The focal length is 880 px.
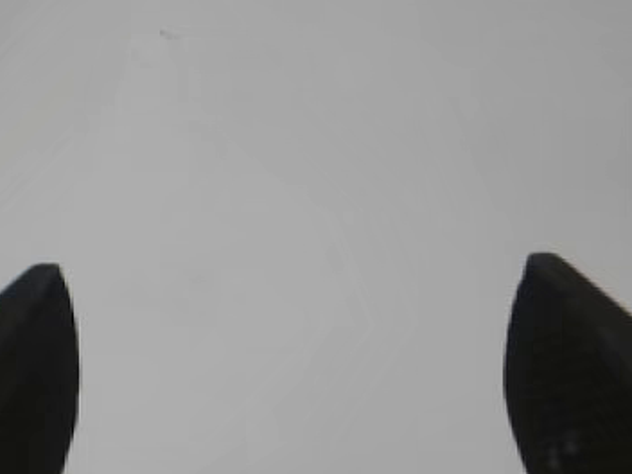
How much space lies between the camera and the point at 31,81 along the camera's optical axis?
433 millimetres

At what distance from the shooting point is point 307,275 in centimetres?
37.6

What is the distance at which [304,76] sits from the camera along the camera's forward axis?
44.1cm

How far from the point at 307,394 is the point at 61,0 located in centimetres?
26.1

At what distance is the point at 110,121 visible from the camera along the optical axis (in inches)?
16.56

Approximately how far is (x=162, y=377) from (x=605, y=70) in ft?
0.891

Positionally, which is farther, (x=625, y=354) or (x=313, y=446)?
(x=313, y=446)

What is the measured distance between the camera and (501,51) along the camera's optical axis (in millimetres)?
456

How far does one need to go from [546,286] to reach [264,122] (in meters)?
0.322

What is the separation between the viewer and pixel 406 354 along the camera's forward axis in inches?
14.07

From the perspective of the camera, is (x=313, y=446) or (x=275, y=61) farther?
(x=275, y=61)

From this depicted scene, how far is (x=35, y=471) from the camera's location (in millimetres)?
105

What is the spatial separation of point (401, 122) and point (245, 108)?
0.252ft

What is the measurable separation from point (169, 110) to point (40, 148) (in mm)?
63

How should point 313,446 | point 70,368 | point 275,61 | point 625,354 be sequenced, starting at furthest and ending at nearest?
point 275,61 → point 313,446 → point 70,368 → point 625,354

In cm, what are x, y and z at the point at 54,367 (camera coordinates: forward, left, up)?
(11.0, 3.2, -1.6)

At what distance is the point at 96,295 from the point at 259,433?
0.295ft

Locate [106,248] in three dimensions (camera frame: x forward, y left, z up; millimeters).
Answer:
(380, 90, -5)

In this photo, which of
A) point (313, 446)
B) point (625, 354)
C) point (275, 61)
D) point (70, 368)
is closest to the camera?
point (625, 354)

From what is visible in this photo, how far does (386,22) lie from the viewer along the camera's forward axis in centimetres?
46.5

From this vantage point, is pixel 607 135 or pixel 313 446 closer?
pixel 313 446

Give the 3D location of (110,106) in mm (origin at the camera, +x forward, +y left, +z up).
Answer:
(426, 100, 64)

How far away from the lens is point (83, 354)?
35.2cm
